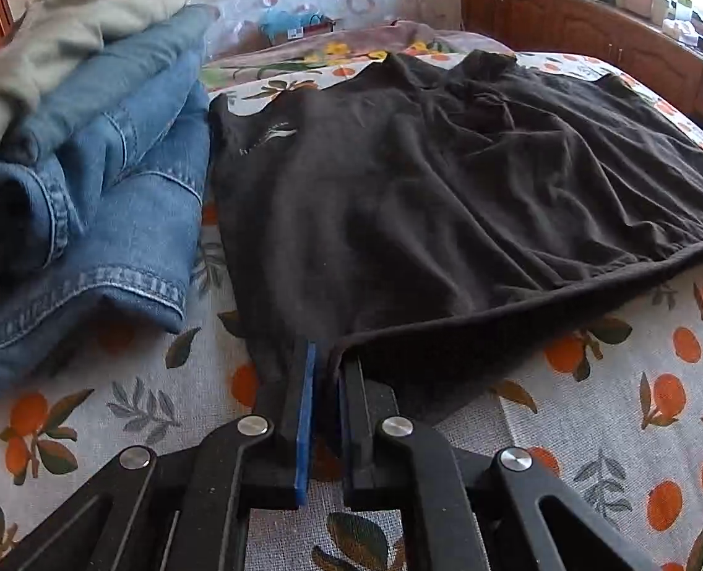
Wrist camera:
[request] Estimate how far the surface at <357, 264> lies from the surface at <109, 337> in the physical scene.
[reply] 120 mm.
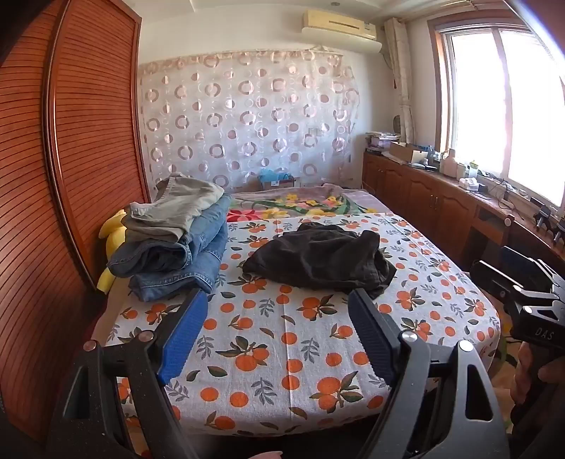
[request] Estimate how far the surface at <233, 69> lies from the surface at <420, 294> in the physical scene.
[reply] 2200 mm.
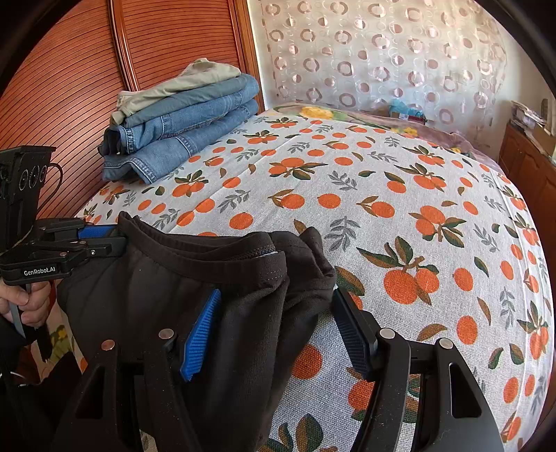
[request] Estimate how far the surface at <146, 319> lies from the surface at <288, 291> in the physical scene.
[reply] 93 mm.
